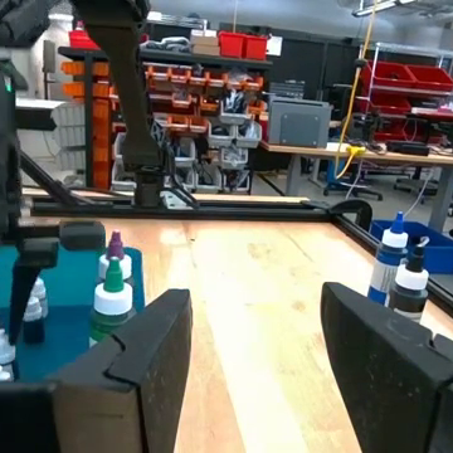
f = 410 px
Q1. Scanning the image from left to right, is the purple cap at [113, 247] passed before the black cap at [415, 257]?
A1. yes

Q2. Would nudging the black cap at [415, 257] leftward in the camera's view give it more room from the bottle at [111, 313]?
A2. no

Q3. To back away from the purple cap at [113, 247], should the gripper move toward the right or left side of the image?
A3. right

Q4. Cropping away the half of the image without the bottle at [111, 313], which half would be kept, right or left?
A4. left

